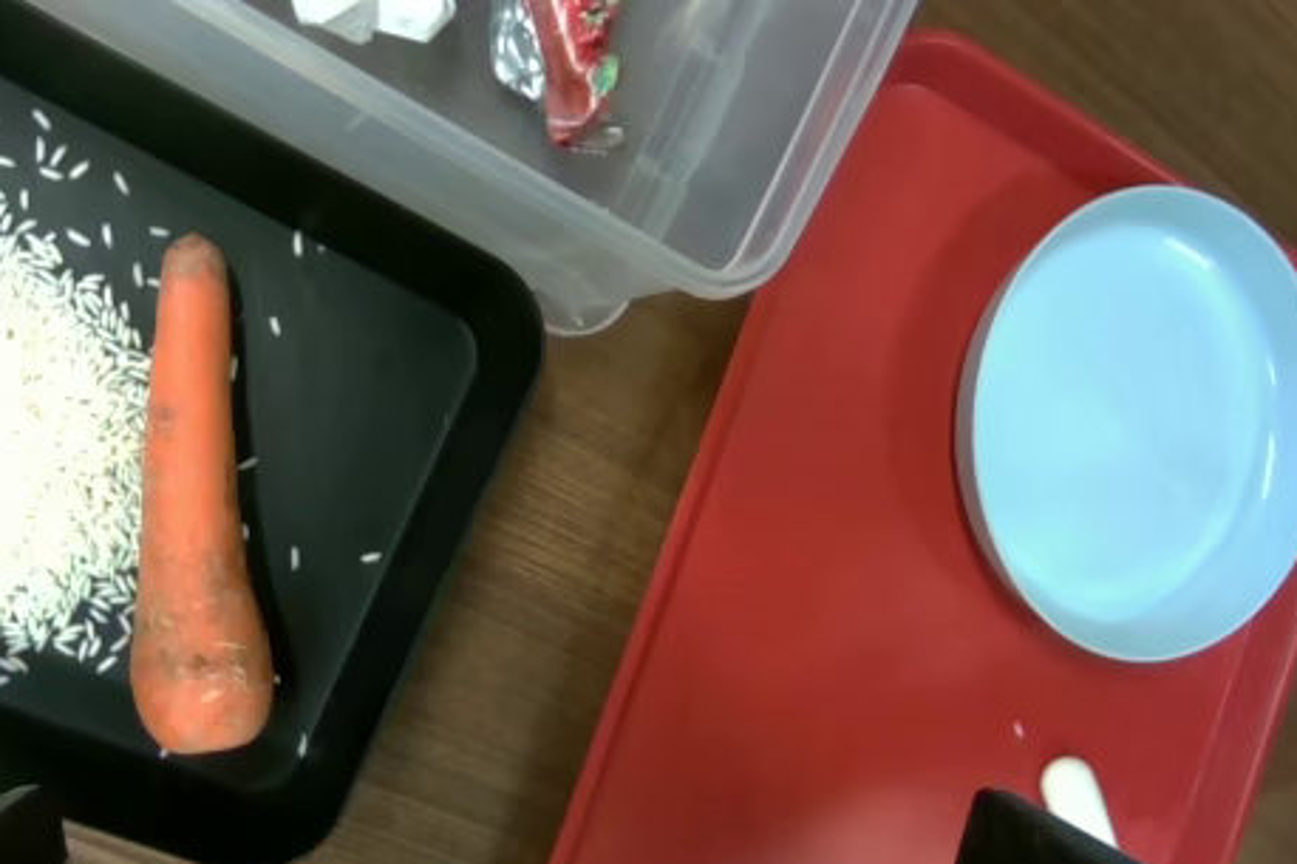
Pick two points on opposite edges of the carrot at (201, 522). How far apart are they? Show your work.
Real size: about 14.5 cm
Edges: (201, 239), (201, 752)
Size in pixels = 752 - 239 = 513 px
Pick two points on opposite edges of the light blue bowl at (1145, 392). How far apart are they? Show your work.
Real size: about 18.1 cm
Edges: (1050, 621), (1251, 218)
Size in pixels = sqrt((1251 - 1050)^2 + (621 - 218)^2) = 450 px
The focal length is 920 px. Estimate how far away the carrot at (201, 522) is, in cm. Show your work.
Distance from the camera = focal length * real size / size in pixels = 920 * 14.5 / 513 = 26.0 cm
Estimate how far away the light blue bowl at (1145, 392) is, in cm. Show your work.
Distance from the camera = focal length * real size / size in pixels = 920 * 18.1 / 450 = 37.0 cm
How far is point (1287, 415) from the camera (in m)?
0.387
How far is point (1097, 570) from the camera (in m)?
0.374
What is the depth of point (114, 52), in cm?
23.5
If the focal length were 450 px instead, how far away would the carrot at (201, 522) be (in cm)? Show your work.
Distance from the camera = focal length * real size / size in pixels = 450 * 14.5 / 513 = 12.7 cm
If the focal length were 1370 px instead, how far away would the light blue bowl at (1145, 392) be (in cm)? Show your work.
Distance from the camera = focal length * real size / size in pixels = 1370 * 18.1 / 450 = 55.1 cm
